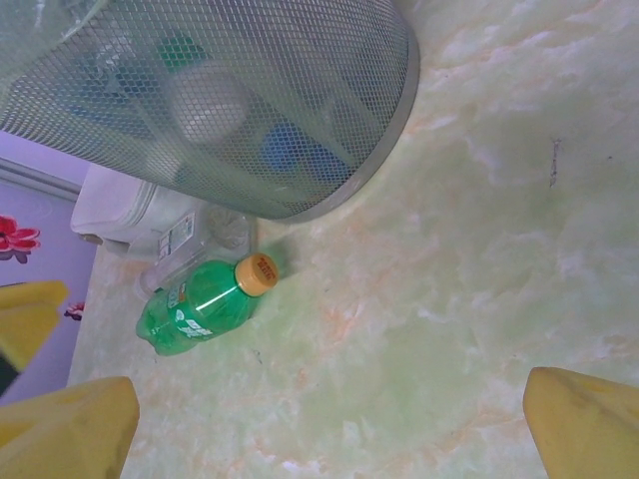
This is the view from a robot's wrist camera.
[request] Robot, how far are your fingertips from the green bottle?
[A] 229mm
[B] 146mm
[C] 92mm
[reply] A
